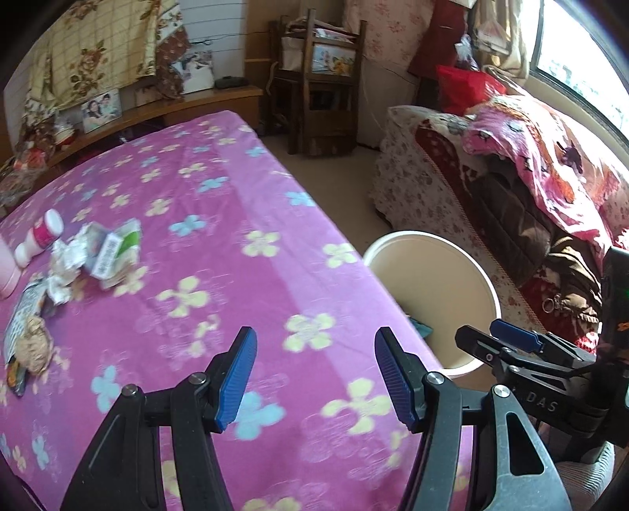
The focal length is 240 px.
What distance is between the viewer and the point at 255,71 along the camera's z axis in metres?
1.138

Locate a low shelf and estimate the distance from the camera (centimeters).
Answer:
(197, 102), 92.5 centimeters

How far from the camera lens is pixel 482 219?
48.9 cm

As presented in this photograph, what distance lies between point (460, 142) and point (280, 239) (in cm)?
59.8

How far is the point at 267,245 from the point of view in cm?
24.2

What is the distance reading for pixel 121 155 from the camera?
0.385m

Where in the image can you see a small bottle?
(39,238)

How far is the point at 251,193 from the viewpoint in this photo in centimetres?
29.9

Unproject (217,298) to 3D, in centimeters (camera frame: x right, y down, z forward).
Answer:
(-8.4, 2.5, 19.8)

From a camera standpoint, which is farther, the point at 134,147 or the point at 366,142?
the point at 366,142

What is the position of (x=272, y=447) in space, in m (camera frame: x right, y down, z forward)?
(-0.028, 0.120, 0.129)

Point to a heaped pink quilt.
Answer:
[550,157]

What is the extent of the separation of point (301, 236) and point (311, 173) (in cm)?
104.9

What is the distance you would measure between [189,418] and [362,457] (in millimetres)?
135

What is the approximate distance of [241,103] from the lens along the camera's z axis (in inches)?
41.27

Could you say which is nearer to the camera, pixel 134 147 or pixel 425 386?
pixel 425 386

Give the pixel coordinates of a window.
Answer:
[578,51]

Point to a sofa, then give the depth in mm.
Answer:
(464, 204), 543 mm

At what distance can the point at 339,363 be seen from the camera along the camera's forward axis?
17.5 cm

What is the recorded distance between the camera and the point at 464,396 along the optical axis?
6.6 centimetres

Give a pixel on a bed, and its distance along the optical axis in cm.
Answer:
[236,220], 26.2 cm

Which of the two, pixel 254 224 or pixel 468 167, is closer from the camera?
pixel 254 224

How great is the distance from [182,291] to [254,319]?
7.5cm
